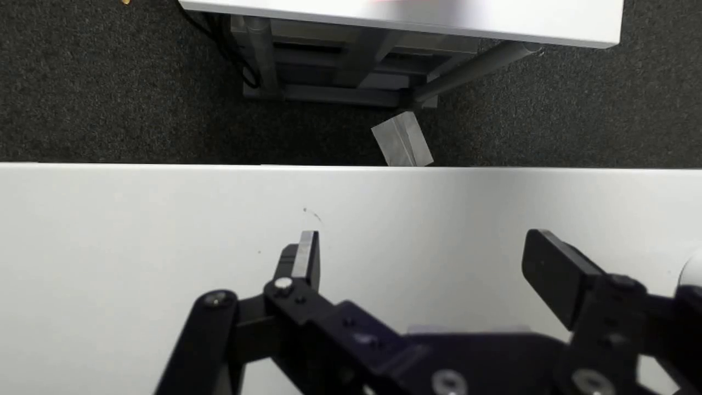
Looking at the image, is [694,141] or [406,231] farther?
[694,141]

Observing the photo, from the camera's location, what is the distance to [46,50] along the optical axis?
1113mm

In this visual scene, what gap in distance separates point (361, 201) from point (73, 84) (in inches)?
46.04

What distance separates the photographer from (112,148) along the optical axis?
1166 millimetres

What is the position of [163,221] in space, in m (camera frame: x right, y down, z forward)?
(-0.151, 0.019, 0.319)

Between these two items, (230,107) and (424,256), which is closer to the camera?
(424,256)

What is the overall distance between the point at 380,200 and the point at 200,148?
3.279 feet

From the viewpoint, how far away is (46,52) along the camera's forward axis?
1.11m

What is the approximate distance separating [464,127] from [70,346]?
1305mm

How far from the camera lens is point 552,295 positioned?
142 mm

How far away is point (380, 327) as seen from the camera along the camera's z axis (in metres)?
0.09

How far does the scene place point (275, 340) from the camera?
113 mm

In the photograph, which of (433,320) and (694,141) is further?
(694,141)

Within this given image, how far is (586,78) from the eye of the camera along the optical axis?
4.778 feet

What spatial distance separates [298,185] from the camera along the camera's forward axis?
1.097 feet

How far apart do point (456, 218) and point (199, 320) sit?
0.960 feet

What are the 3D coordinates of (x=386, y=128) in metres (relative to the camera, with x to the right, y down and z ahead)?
(0.114, -0.228, 1.291)
